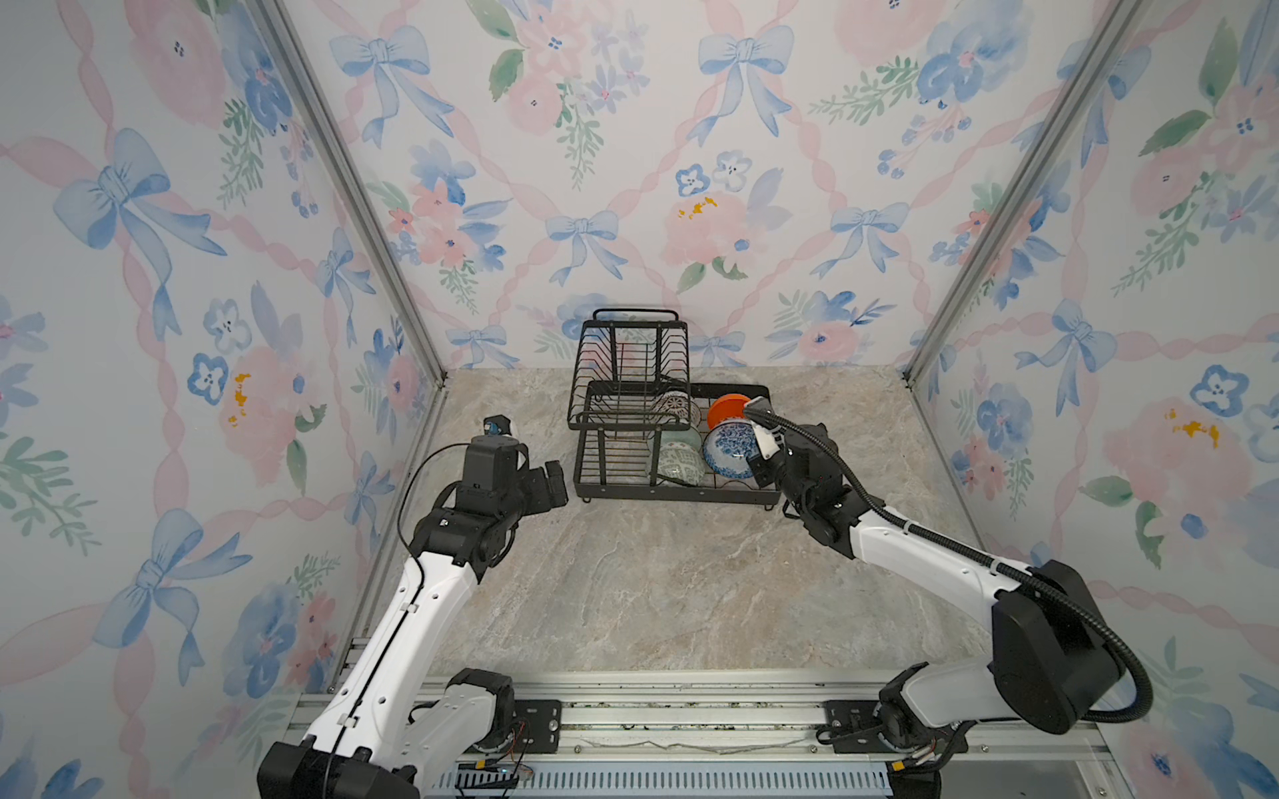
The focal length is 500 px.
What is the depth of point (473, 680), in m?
0.658
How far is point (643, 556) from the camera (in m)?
0.933
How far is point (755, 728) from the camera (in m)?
0.767
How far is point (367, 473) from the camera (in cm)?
96.3
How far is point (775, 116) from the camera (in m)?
0.838
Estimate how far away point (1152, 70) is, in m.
0.693
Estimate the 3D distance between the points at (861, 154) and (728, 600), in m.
0.823
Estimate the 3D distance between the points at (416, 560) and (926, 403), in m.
1.195
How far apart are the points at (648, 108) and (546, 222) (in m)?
0.279
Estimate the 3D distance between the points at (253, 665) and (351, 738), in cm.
42.6
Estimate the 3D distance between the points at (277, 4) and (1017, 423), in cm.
136.1
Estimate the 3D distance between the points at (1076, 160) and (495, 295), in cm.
107.8
